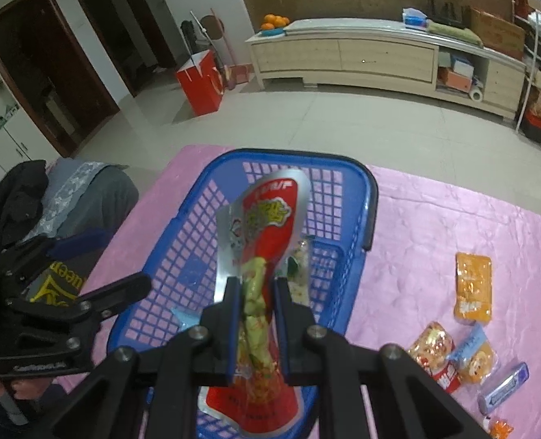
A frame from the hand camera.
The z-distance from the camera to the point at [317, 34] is 41 inches.
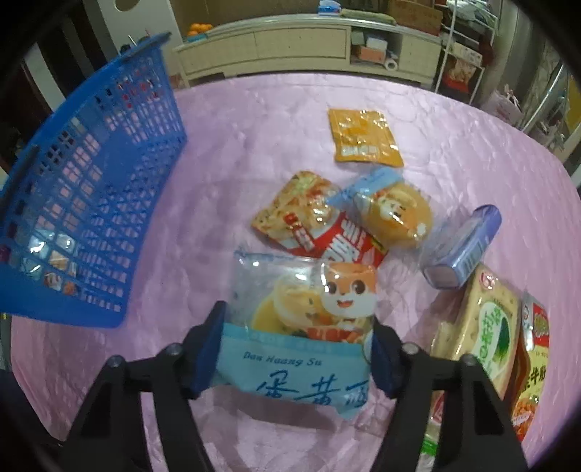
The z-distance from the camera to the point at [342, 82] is 9 inches.
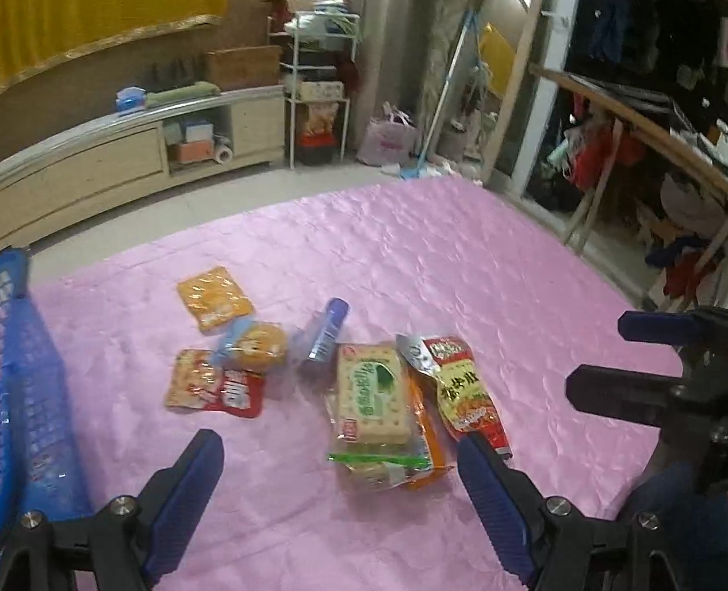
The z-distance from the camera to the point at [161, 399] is 10 inches.
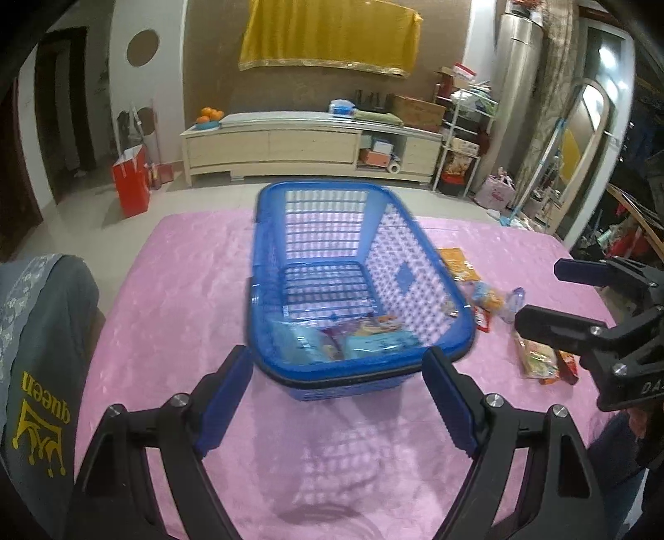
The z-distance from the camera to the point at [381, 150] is 58 inches.
